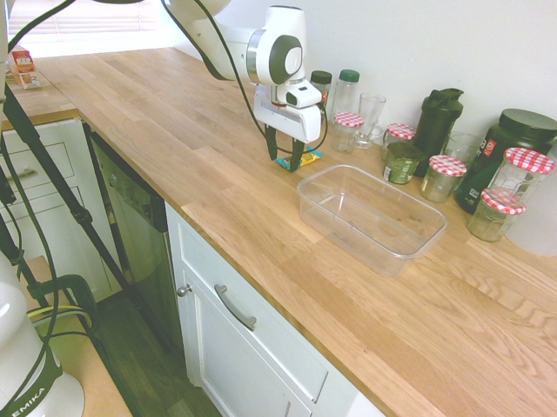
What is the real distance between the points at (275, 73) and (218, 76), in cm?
12.9
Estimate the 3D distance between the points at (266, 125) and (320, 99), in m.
0.17
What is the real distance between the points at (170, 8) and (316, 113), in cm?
33.8
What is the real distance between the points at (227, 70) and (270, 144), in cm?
25.1
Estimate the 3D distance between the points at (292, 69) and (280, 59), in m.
0.04
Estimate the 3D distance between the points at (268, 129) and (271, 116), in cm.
4.4
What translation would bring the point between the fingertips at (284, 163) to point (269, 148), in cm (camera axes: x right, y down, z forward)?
-3.7, -3.9, 0.8
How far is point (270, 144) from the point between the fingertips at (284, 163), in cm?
5.9
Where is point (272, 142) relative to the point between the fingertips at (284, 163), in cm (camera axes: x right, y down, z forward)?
-2.8, -5.2, -0.3
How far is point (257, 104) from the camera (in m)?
0.83
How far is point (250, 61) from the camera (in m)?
0.61
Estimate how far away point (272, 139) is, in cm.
85.7
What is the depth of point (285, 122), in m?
0.77
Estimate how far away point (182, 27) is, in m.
0.55
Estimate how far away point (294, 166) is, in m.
0.82
